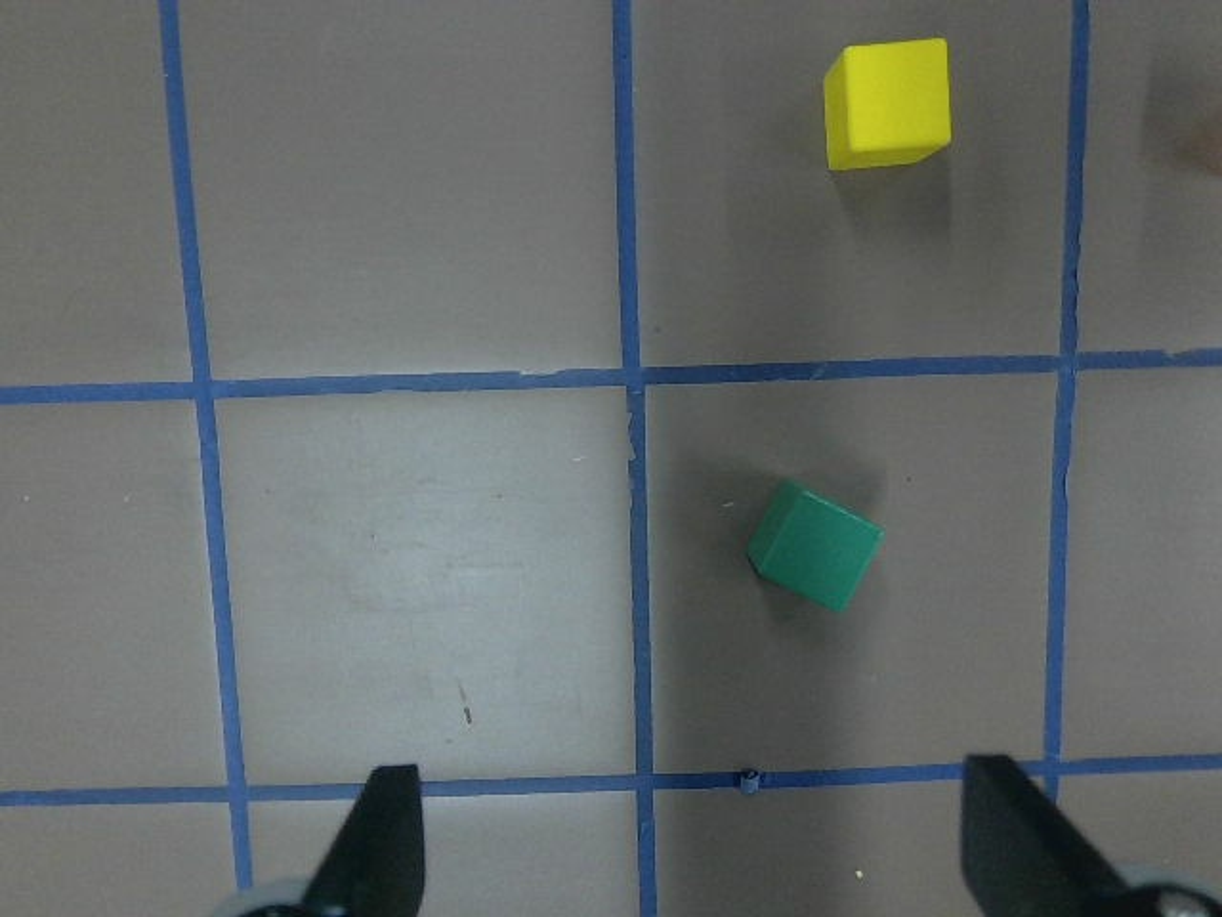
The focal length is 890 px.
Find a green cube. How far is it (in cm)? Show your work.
Pixel: (814, 547)
Opposite edges: (761, 520), (864, 574)
Apparent size = √((864 - 761)² + (574 - 520)²) = 116 px
True size ≈ 6.1 cm
Depth = focal length · true size / apparent size = 890 · 6.1 / 116 = 46.8 cm
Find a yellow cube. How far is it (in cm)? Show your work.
Pixel: (886, 102)
Opposite edges: (825, 110), (950, 99)
Apparent size = √((950 - 825)² + (110 - 99)²) = 125 px
True size ≈ 6.0 cm
Depth = focal length · true size / apparent size = 890 · 6.0 / 125 = 42.7 cm
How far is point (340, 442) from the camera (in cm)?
49.4
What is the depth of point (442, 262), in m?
0.482
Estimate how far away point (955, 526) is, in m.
0.503
